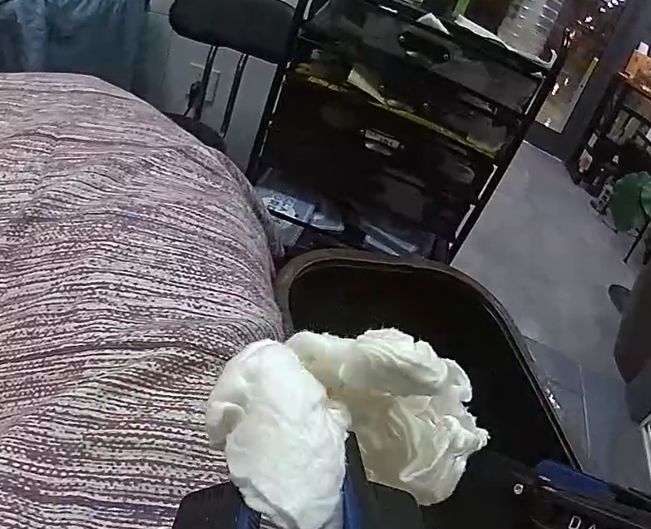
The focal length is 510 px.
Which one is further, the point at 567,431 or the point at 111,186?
the point at 567,431

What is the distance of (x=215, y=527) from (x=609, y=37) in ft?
14.840

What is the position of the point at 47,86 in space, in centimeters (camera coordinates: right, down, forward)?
(-22.3, -15.3, 35.7)

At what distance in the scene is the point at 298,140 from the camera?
75.6 centimetres

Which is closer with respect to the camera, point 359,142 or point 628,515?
point 628,515

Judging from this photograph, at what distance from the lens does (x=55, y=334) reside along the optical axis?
0.676 ft

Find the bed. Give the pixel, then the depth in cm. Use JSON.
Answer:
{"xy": [33, 279], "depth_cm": 22.6}

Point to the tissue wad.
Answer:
(341, 420)

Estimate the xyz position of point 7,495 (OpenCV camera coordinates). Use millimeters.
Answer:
(-107, 75, 134)

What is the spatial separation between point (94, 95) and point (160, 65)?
964 millimetres

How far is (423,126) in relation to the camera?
68.1cm

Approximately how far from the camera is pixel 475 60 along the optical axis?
24.19 inches

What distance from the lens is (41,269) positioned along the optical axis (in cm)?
22.9

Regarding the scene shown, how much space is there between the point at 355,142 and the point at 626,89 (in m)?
3.794

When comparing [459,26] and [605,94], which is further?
[605,94]

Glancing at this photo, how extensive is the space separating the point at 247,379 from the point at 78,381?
0.113 meters

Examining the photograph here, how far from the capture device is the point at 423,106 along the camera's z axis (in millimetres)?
671

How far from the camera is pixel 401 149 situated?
28.15 inches

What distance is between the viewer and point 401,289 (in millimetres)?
429
